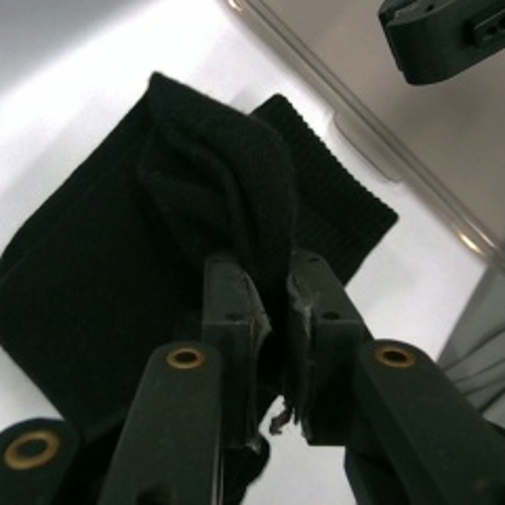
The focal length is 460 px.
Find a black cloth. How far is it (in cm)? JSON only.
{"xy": [207, 179], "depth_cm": 10.1}
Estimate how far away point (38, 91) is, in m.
0.162
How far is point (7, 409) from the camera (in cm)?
14.1
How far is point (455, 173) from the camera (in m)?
0.221
